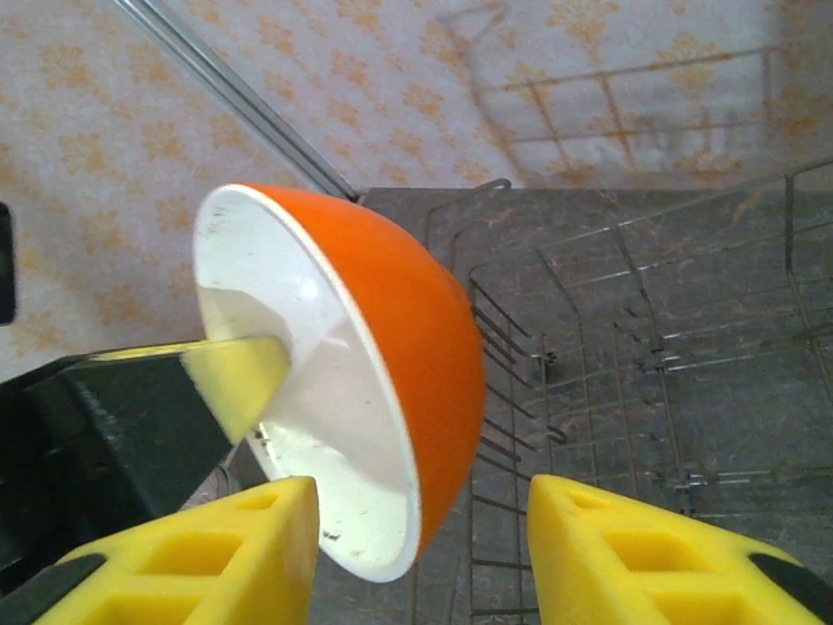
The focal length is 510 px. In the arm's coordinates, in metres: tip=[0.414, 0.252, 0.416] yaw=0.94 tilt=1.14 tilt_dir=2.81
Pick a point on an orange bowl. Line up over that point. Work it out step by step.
Orange bowl: pixel (374, 416)
Going straight down, the gripper lands at: (710, 612)
Offset right in the picture ~ -0.054 m
Offset up in the picture ~ 0.046 m
Picture right, in the arm's axes = (cos(yaw), sin(yaw)) = (cos(0.94), sin(0.94)) = (0.590, 0.808)
Picture up, in the arm's axes = (-sin(yaw), cos(yaw)) = (-0.808, 0.590)
Move = offset right * picture right + offset up * picture up = -0.054 * (0.590, 0.808) + 0.046 * (-0.808, 0.590) = (-0.069, -0.016) m
Target = tip + move = (0.414, 0.252) + (-0.069, -0.016) = (0.345, 0.236) m
Length of the move = sqrt((-0.069)**2 + (-0.016)**2) = 0.071 m
Lined up to begin with (within 0.02 m)? 0.071 >= 0.02, so no
